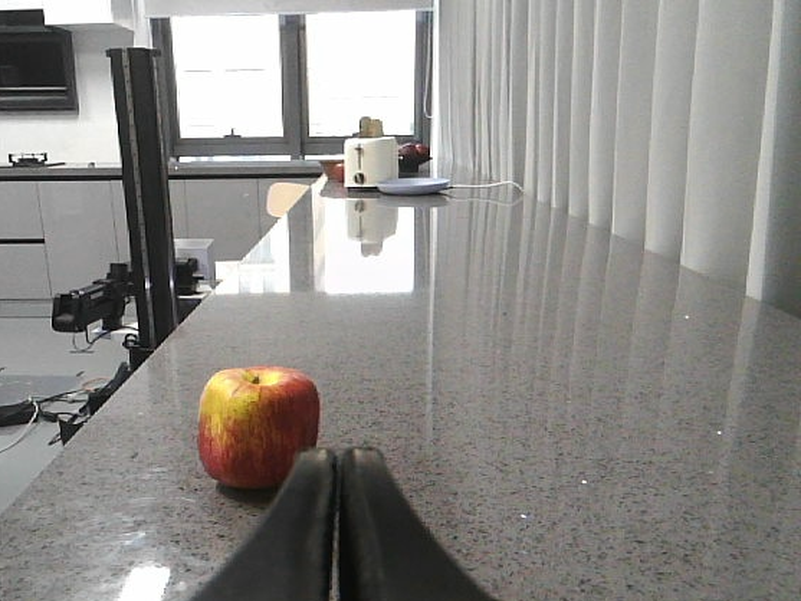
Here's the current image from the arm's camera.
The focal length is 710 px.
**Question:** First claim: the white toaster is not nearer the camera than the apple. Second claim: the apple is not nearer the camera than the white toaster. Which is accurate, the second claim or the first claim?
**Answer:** the first claim

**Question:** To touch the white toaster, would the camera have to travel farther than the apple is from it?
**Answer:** yes

